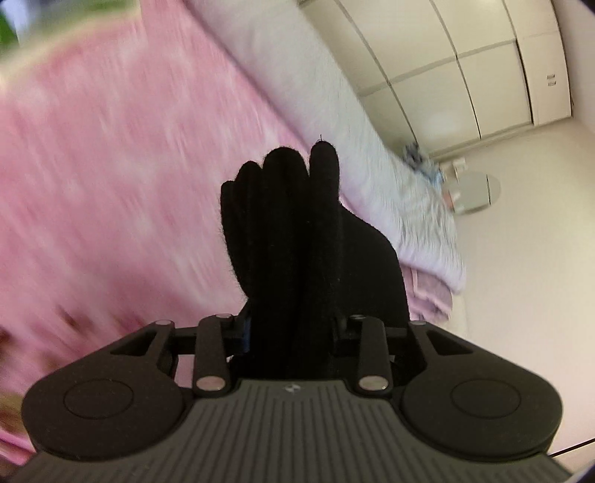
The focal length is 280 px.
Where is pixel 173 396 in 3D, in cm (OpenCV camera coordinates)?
(-2.8, 3.7, 5.3)

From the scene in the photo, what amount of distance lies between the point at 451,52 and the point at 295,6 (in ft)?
5.179

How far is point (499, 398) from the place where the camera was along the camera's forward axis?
0.044 m

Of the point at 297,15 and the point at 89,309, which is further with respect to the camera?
the point at 297,15

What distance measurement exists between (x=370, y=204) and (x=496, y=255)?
1.358 meters

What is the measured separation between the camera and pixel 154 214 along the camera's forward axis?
0.321 meters

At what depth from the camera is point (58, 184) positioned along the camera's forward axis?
0.210 m

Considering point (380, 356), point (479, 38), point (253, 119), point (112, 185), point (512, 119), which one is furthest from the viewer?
point (512, 119)

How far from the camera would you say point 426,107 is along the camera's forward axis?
1949 millimetres

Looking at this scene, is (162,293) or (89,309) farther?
(162,293)

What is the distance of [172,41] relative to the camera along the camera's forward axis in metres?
0.409

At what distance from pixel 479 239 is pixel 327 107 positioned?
5.449 ft

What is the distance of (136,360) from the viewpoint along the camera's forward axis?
0.207 feet

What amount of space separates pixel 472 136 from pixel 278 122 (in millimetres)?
2301

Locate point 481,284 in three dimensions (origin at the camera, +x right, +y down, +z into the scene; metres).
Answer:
(1.263, 0.311, 1.519)

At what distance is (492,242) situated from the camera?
1.622m

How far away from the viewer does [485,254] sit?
5.286 feet

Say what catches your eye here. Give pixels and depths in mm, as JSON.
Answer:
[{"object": "pink bed cover", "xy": [111, 167], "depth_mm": 278}]
